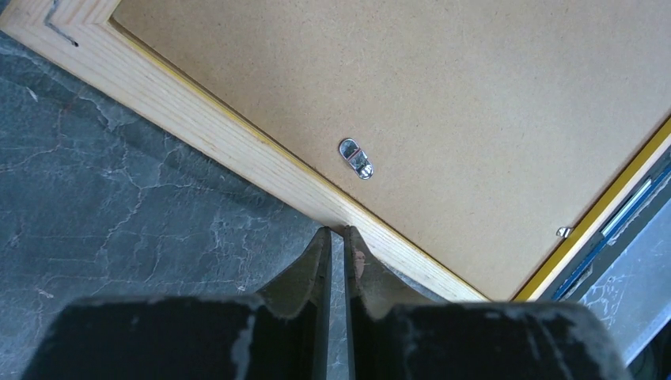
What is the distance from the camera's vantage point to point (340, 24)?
0.395 ft

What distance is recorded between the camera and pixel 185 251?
140 millimetres

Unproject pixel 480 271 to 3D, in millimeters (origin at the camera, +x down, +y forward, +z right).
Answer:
(55, 233, 96)

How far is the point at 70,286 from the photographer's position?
0.13 meters

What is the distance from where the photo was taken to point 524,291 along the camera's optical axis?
0.28 metres

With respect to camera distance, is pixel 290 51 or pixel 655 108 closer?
pixel 290 51

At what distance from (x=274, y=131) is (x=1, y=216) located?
0.09 metres

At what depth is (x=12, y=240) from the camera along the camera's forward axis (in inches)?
4.37

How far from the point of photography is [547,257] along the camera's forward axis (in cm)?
27.1

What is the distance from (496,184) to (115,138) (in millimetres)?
188

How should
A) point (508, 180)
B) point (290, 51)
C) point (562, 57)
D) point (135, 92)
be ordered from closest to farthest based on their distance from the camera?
point (135, 92) < point (290, 51) < point (562, 57) < point (508, 180)

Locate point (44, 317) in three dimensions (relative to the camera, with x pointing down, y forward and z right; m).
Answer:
(0.047, 0.126, -0.110)

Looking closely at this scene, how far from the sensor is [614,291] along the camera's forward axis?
0.41m

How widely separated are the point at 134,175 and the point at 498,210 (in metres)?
0.20

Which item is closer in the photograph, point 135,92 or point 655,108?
point 135,92

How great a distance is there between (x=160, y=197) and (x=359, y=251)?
77 mm

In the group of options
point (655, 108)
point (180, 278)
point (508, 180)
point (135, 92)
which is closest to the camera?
point (135, 92)

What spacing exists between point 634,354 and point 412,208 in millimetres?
719

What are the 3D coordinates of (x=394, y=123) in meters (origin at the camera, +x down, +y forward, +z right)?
(-0.029, 0.149, 0.023)

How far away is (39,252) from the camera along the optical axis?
0.12 m

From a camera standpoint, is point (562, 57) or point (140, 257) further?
point (562, 57)

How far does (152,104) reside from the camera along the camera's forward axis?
97mm

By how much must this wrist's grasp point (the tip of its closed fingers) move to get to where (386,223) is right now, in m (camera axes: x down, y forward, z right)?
(-0.002, 0.024, 0.025)

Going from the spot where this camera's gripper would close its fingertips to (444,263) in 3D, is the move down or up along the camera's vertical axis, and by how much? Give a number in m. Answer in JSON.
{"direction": "down", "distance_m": 0.026}

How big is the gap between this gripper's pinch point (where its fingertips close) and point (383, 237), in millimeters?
28

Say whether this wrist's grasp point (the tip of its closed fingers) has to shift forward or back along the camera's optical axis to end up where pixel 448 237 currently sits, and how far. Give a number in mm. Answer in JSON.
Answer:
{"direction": "forward", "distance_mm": 51}

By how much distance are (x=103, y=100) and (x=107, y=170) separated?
2.4 cm
